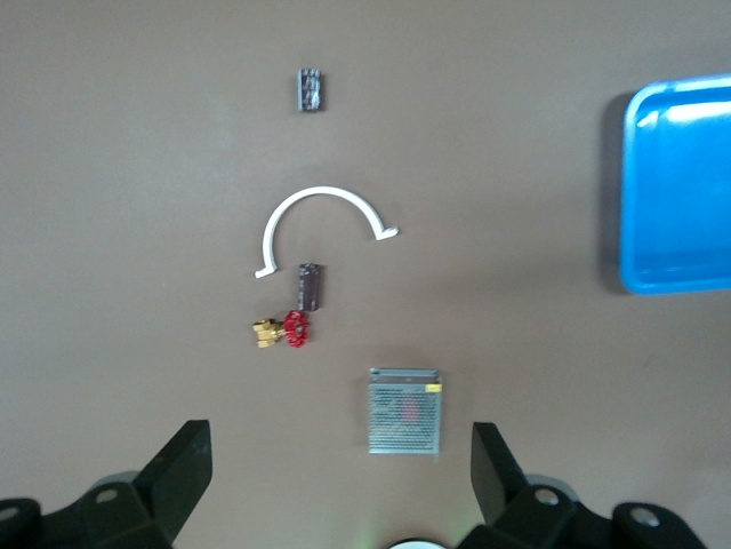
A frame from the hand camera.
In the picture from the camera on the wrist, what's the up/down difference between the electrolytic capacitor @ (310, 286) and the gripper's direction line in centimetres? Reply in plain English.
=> Move 1.4cm up.
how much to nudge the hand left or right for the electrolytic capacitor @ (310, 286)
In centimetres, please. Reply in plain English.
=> My estimate is 7.0cm to the left.
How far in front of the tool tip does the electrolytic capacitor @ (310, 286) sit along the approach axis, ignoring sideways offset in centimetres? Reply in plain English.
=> 43.7cm forward.
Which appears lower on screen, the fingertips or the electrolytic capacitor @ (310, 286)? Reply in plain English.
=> In the shot, the fingertips appear lower than the electrolytic capacitor @ (310, 286).
